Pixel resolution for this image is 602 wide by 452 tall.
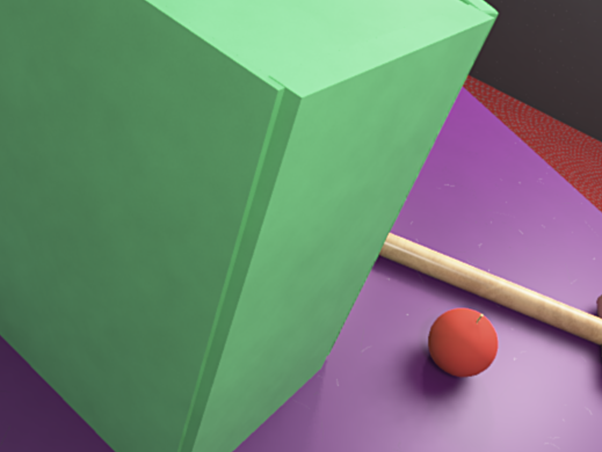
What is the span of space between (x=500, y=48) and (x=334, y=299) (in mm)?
2583

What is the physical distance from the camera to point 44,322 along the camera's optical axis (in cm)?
41.4

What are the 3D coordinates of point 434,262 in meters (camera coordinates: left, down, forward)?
(-0.134, 0.037, 0.637)

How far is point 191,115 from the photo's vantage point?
0.247 metres

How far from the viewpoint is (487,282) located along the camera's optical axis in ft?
2.081

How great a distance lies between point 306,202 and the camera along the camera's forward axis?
276 mm

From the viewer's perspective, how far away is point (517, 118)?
8.735ft

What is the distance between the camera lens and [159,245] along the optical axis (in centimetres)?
29.7

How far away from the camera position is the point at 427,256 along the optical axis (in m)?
0.638

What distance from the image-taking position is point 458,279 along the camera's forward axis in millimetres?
637

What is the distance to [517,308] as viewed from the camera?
0.638 metres

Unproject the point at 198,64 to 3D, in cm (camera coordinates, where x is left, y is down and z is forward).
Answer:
(3.7, -5.9, 23.4)

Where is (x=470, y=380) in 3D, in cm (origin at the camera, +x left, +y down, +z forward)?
(-15.1, 13.9, 56.3)

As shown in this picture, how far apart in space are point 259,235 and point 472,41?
158mm
